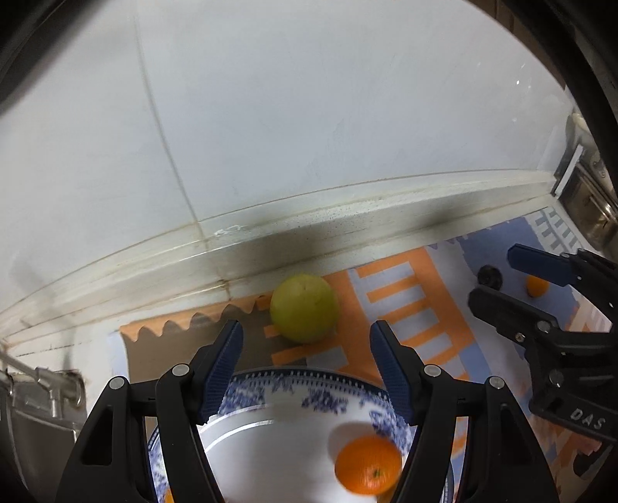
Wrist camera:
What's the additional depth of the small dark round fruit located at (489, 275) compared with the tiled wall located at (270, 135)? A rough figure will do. 4 cm
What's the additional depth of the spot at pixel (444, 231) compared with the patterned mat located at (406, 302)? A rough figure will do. 5 cm
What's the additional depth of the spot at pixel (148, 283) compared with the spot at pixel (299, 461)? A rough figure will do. 6 cm
